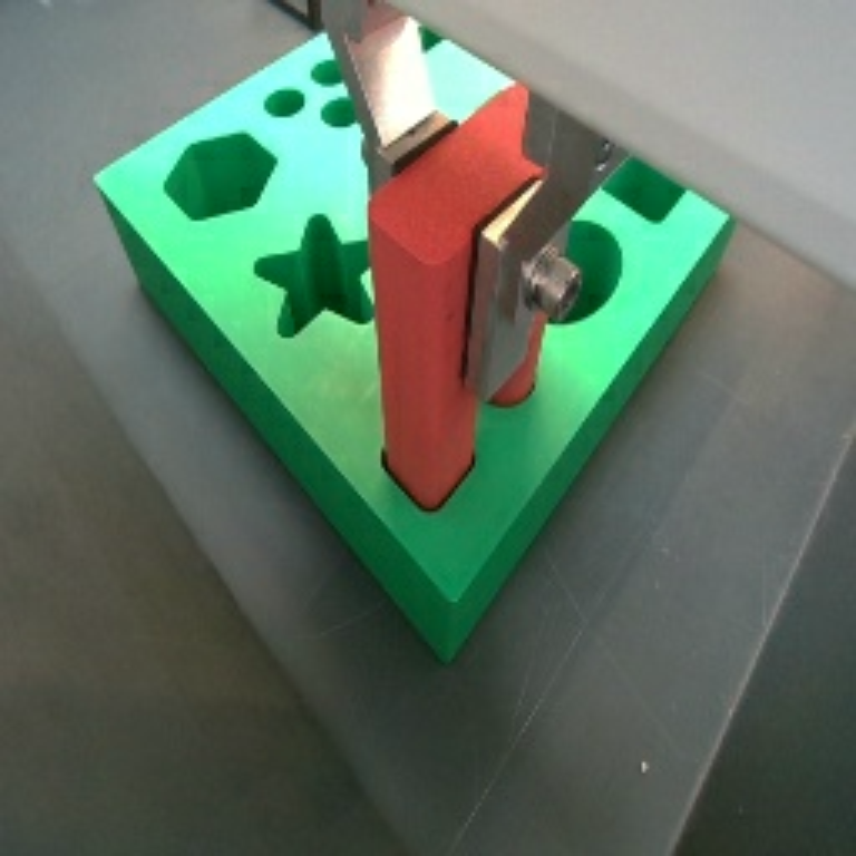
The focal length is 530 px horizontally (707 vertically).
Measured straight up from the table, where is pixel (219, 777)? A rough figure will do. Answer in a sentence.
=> Its height is 41 mm.
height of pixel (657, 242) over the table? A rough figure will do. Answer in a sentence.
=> It's 48 mm up.
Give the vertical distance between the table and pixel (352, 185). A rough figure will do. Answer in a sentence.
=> It's 50 mm up.
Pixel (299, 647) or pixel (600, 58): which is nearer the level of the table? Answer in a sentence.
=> Pixel (299, 647) is lower.
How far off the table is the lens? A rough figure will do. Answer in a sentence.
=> It's 201 mm up.
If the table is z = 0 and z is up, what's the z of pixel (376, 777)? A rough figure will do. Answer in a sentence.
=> Its height is 0 mm.
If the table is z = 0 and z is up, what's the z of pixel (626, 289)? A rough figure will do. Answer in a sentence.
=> Its height is 48 mm.
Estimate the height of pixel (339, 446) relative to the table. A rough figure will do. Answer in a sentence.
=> Its height is 49 mm.
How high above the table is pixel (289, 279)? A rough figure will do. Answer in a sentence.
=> Its height is 38 mm.
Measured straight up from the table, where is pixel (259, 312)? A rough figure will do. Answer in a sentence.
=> Its height is 49 mm.
